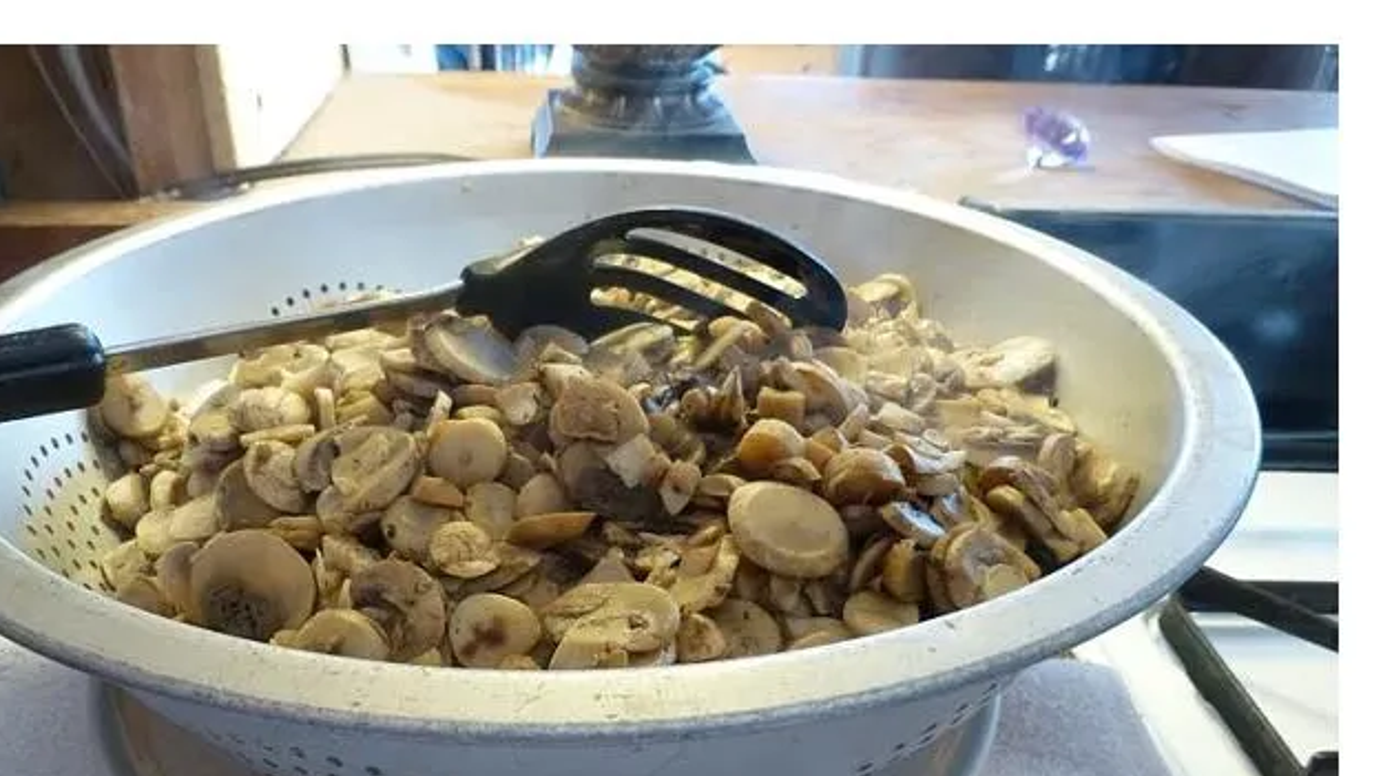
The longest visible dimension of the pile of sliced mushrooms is 297 mm.
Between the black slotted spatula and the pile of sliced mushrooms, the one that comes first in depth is the pile of sliced mushrooms.
